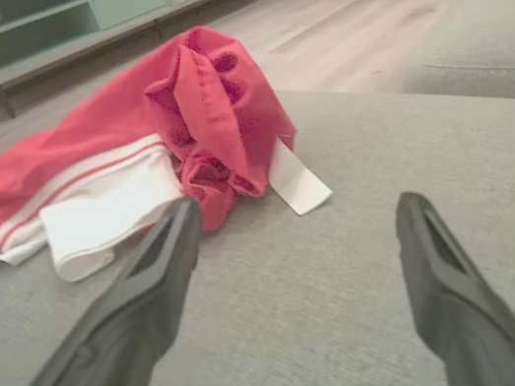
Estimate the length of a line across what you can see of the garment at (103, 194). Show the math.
Actual size ~ 21.4 cm
Edges: (4, 261), (268, 84)
Size in the image = sqrt((268 - 4)**2 + (261 - 84)**2) = 318 px
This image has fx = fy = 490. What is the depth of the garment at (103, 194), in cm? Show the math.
Depth = focal length * actual size / size in the image = 490 * 21.4 / 318 = 33.0 cm
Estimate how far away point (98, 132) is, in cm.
35.9
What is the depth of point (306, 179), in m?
0.31
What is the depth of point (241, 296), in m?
0.24
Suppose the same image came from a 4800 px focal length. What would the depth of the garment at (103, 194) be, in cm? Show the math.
Depth = focal length * actual size / size in the image = 4800 * 21.4 / 318 = 323.0 cm
